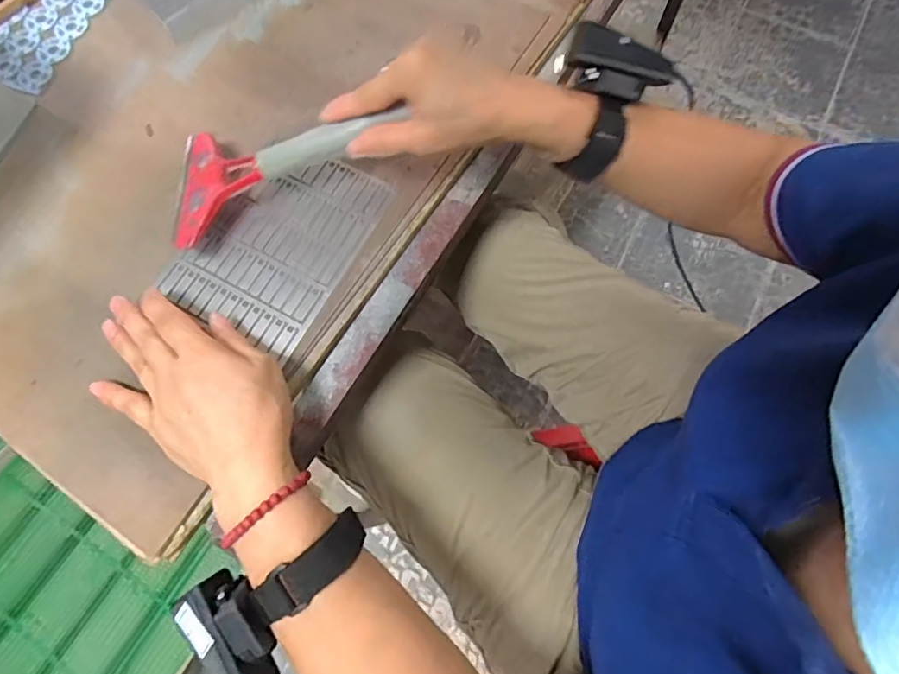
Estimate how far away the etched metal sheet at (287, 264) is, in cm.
41.8
